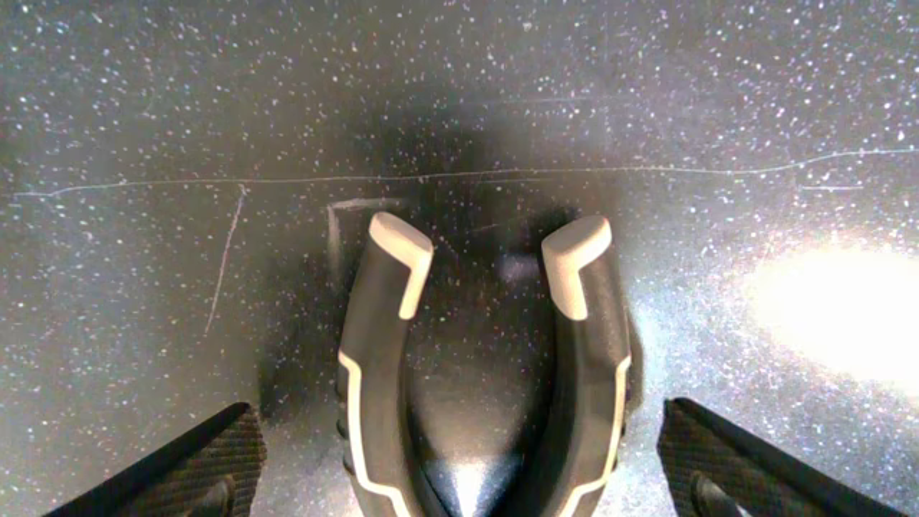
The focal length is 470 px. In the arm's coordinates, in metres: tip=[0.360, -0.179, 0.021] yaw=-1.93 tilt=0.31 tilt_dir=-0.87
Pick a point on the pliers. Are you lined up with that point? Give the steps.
Pliers: pixel (560, 483)
Going straight down, the gripper lands at: (448, 413)
Gap right in the picture ≈ 0.021 m
Gap up in the picture ≈ -0.008 m
Picture right, in the arm's axes = (cos(yaw), sin(yaw)) = (cos(-1.93), sin(-1.93)) = (-0.352, -0.936)
Picture up, in the arm's axes = (-sin(yaw), cos(yaw)) = (0.936, -0.352)
Move = gap right × picture right + gap up × picture up = 0.021 × (-0.352, -0.936) + (-0.008) × (0.936, -0.352) = (-0.015, -0.017) m
New position = tip + move = (0.360, -0.179) + (-0.015, -0.017) = (0.345, -0.196) m
Length of the move = √((-0.015)² + (-0.017)²) = 0.023 m
Lined up (within 0.02 m)? 0.023 ≥ 0.02, so no
